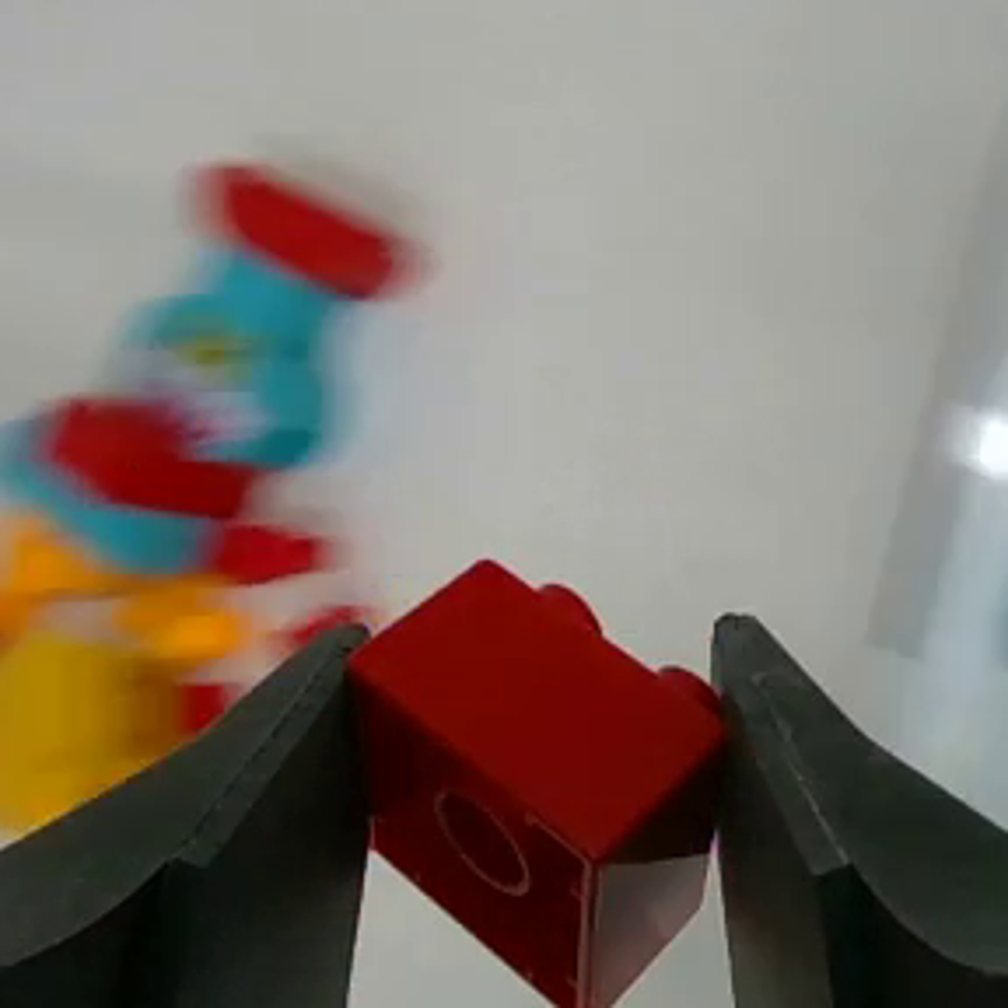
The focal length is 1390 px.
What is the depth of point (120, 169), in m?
0.465
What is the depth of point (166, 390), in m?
0.402
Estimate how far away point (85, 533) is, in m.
0.396
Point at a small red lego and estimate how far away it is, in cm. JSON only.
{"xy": [537, 768], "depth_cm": 11.5}
